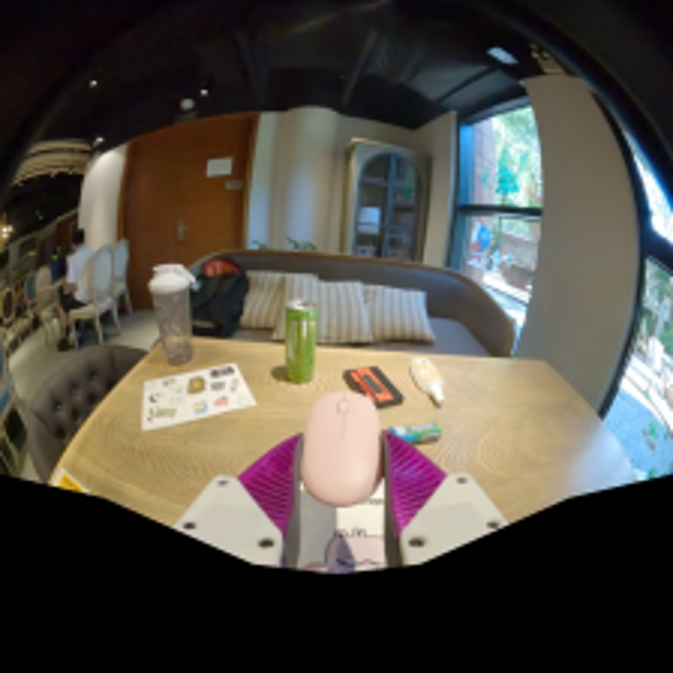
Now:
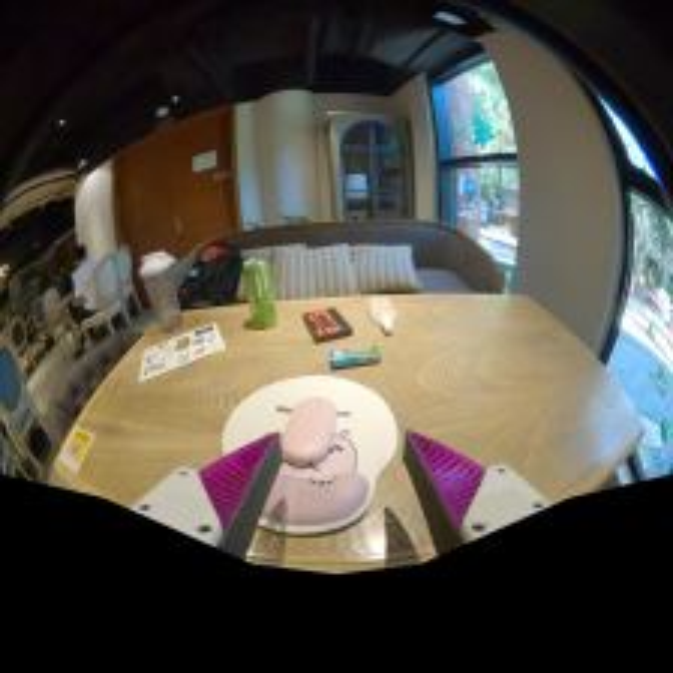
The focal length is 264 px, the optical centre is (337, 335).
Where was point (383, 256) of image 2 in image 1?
[397, 300]
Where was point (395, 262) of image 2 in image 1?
[409, 309]
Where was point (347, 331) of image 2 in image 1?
[398, 400]
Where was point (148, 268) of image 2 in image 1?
[162, 283]
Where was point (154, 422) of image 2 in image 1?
[175, 497]
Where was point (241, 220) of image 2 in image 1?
[246, 236]
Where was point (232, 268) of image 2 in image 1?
[238, 289]
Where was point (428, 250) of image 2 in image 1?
[441, 299]
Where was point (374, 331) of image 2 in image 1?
[422, 400]
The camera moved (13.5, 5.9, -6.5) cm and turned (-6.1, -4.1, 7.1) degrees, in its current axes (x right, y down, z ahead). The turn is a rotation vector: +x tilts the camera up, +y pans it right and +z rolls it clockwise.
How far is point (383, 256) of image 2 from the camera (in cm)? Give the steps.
Same point in image 1: (397, 300)
Lens distortion: small
Without the rotation = (397, 300) rotated by (6.1, 4.1, -7.1) degrees = (412, 261)
Parallax in x = 412 - 383 = 29 px
Pixels from centre = 412 - 337 = 75 px
Depth = (focal length * move right - pixels from centre * move ahead) / parallax = (264 * 13.5 - 75 * (-6.5)) / 29 = (3564 - (-487.5)) / 29 = 4051.5 / 29 = 139.7 cm
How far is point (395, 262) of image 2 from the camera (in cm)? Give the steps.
Same point in image 1: (409, 309)
Lens distortion: small
Without the rotation = (409, 309) rotated by (6.1, 4.1, -7.1) degrees = (426, 269)
Parallax in x = 426 - 395 = 31 px
Pixels from centre = 426 - 337 = 89 px
Depth = (focal length * move right - pixels from centre * move ahead) / parallax = (264 * 13.5 - 89 * (-6.5)) / 31 = (3564 - (-578.5)) / 31 = 4142.5 / 31 = 133.6 cm
